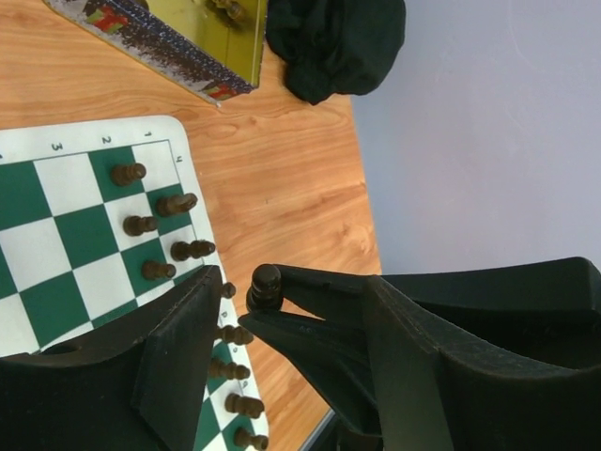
Camera-to-spot at (389, 110) range in cm? Answer in a sentence.
The range from the camera to the spot at (389, 110) is 67.2 cm.

Taking the spot at (318, 35) as the closer one, how much farther is the spot at (314, 147) in cm? Answer in a sentence.
In this image, the spot at (314, 147) is behind the spot at (318, 35) by roughly 8.8 cm.

Please give distance of the spot at (312, 332) from the spot at (546, 382). Report lengths in cm. Answer in a sentence.
The real-world distance between the spot at (312, 332) and the spot at (546, 382) is approximately 10.9 cm.

Can you tell how far the spot at (312, 332) is from the camera in cm? Tell me briefly.
The spot at (312, 332) sits 14.7 cm from the camera.

Distance, the spot at (318, 35) to the spot at (313, 95) in cm? Answer in a sentence.
The 3D distance between the spot at (318, 35) and the spot at (313, 95) comes to 7.1 cm.

closer to camera: the spot at (313, 95) or the spot at (546, 382)? Answer in a sentence.
Of the spot at (313, 95) and the spot at (546, 382), the shallower in depth is the spot at (546, 382).

How far does the spot at (70, 168) sit from the spot at (389, 110) in cm? Answer in a sentence.
A straight line from the spot at (389, 110) to the spot at (70, 168) would be 52.5 cm long.

